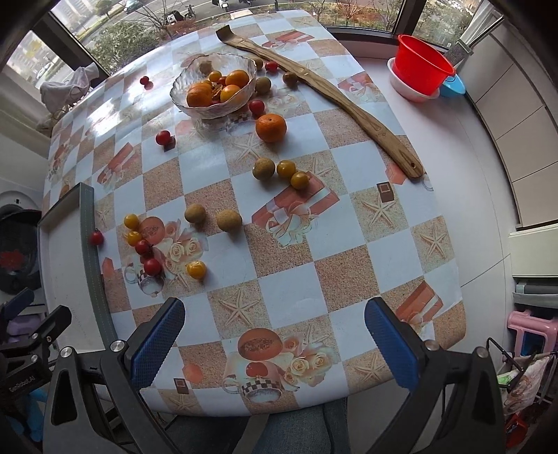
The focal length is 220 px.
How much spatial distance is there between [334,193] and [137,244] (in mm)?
258

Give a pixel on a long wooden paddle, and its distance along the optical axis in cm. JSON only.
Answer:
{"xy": [349, 104], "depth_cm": 24.6}

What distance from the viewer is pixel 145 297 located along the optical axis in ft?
0.823

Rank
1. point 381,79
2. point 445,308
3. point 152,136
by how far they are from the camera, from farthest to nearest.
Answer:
point 381,79
point 152,136
point 445,308

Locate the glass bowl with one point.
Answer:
[213,89]

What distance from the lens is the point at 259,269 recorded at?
24.3cm

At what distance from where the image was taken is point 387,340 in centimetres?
7.7

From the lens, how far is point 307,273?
239mm

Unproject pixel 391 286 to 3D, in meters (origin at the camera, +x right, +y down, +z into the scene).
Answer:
(0.141, 0.057, 0.226)

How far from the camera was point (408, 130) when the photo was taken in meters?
0.800

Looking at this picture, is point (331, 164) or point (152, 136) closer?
point (331, 164)

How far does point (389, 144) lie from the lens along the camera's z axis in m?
0.235

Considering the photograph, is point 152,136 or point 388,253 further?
point 152,136

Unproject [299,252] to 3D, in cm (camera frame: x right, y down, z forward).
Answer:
(2.9, 1.6, 24.2)

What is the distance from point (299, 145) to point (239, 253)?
0.156 metres

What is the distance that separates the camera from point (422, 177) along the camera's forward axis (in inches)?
9.25

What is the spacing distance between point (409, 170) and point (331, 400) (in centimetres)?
31.3

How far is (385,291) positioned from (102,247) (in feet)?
1.358

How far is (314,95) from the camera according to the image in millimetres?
264

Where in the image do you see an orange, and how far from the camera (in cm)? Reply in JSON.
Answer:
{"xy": [271, 127], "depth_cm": 23.1}
